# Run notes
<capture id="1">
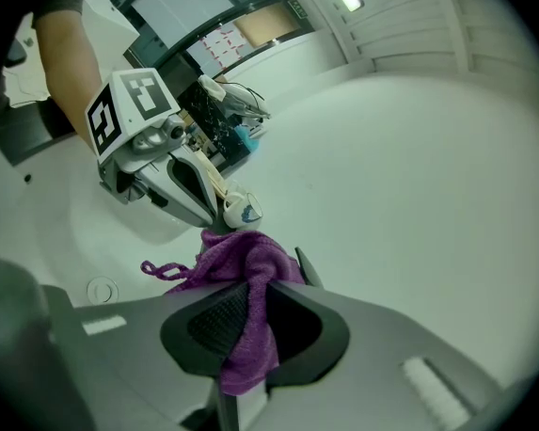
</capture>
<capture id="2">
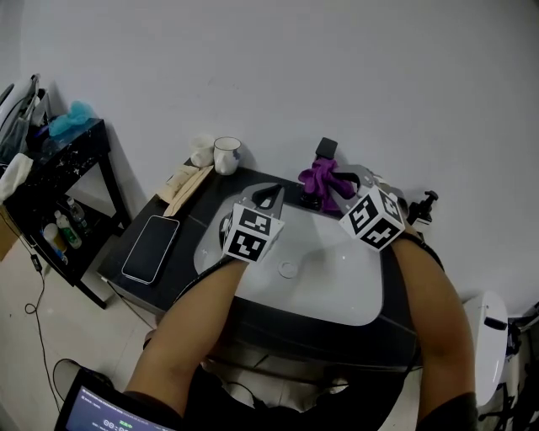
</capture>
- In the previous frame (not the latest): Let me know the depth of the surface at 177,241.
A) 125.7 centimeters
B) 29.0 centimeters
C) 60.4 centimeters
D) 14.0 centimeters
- B) 29.0 centimeters
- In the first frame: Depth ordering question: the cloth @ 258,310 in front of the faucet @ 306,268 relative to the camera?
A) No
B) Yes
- B) Yes
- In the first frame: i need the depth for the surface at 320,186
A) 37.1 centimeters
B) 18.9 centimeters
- A) 37.1 centimeters
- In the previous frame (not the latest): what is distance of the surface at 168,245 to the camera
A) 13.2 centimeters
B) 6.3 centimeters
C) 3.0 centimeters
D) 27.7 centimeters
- D) 27.7 centimeters
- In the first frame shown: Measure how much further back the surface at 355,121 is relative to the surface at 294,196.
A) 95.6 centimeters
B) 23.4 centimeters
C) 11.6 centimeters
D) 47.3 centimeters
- C) 11.6 centimeters
